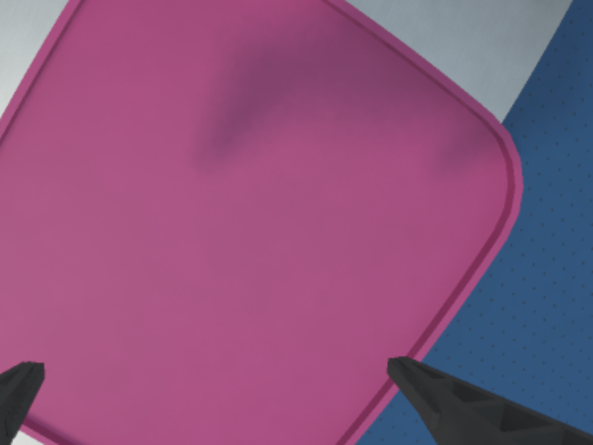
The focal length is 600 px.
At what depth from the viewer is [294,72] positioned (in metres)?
0.252

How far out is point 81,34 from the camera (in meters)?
0.232

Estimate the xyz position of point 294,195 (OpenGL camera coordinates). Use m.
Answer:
(-0.001, 0.012, -0.263)

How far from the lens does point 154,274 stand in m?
0.259

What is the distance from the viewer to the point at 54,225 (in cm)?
24.7

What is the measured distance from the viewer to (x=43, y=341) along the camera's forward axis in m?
0.257

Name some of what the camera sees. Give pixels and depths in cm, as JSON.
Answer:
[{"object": "tray", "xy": [215, 225], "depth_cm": 25.9}]

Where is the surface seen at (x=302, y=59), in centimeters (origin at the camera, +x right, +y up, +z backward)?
(0.4, 6.9, -25.1)

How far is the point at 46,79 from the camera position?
234 millimetres

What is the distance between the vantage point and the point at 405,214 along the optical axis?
273 millimetres

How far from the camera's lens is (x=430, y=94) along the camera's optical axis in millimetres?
264
